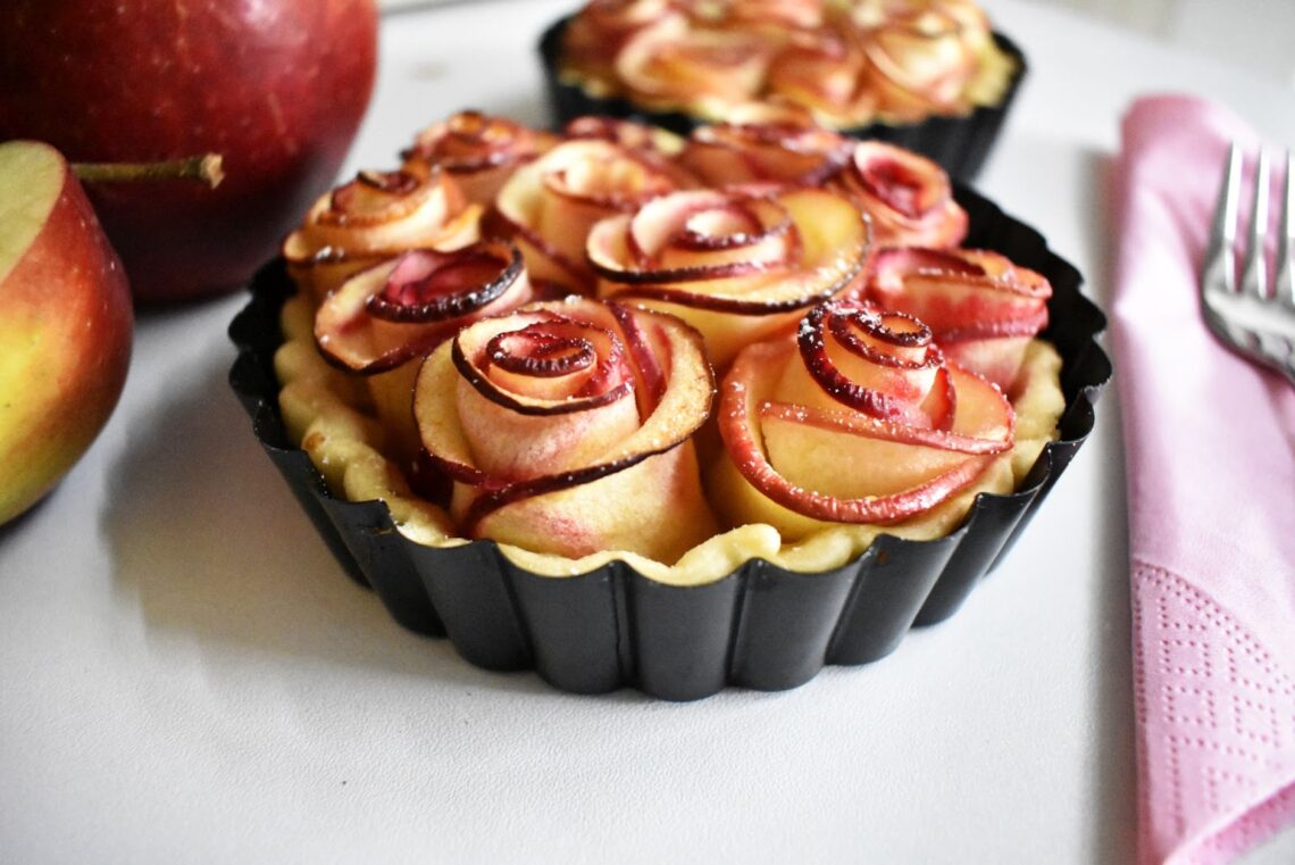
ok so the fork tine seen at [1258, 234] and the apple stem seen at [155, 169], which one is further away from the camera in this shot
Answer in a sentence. From the camera's viewpoint, the farther of the fork tine seen at [1258, 234] and the apple stem seen at [155, 169] is the fork tine.
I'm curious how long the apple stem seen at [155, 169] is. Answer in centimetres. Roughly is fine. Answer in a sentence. The maximum extent of the apple stem seen at [155, 169] is roughly 2 centimeters.
